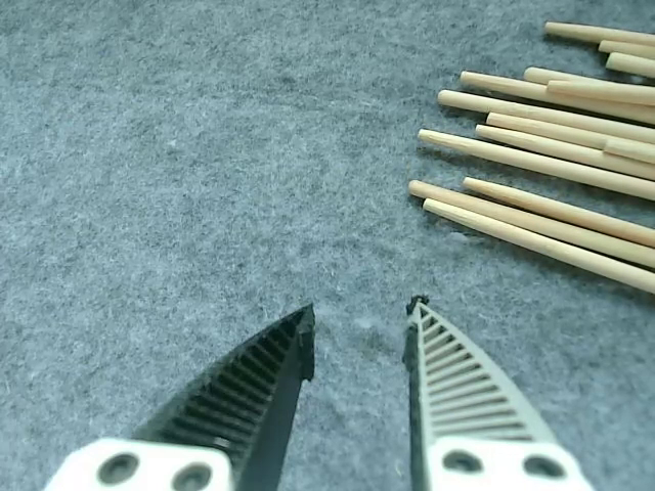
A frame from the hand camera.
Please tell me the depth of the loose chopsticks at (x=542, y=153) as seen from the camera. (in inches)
The loose chopsticks at (x=542, y=153) sits about 6.5 in away.

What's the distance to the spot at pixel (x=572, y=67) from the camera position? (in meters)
That's 0.175 m.

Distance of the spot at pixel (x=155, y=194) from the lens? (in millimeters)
Estimated at 207 mm.

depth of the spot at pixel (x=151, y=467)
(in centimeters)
It's 7.3 cm away.

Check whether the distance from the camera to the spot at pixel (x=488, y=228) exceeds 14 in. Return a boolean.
false

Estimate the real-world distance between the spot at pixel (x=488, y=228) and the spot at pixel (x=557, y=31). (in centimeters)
Roughly 8.7 cm in a straight line.

